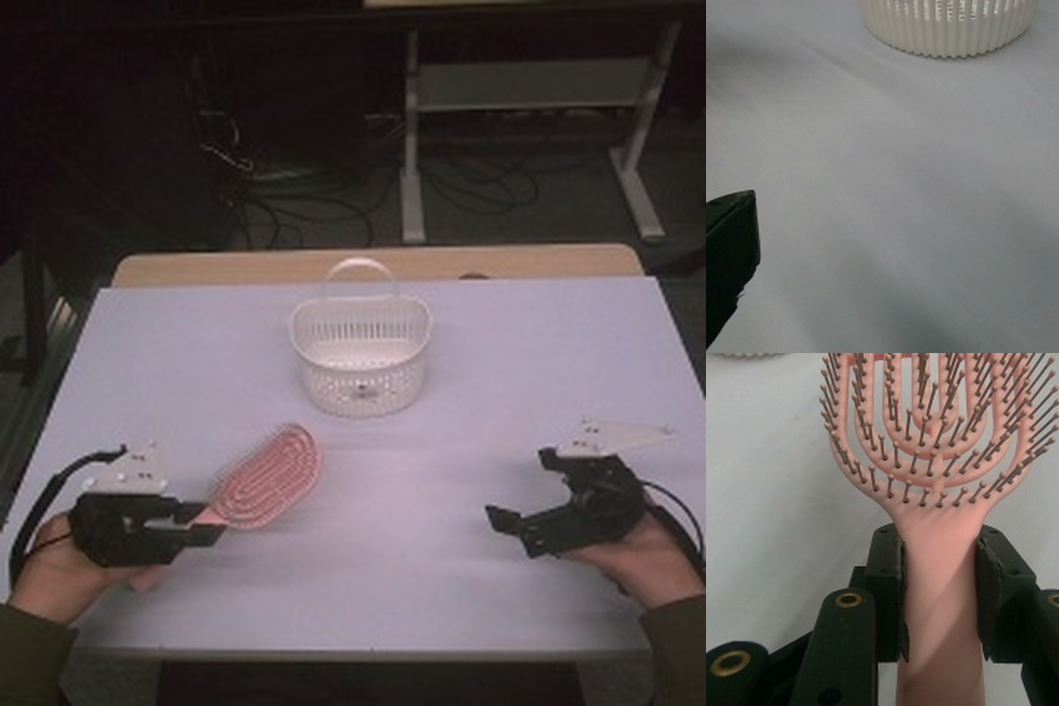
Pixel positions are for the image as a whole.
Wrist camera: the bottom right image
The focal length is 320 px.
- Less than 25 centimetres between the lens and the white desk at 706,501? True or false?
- True.
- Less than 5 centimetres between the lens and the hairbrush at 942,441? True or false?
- False.
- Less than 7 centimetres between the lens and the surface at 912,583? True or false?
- False.
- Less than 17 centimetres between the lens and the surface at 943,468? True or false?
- True.
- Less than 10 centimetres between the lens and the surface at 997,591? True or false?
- True.
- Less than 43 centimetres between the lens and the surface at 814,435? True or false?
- True.
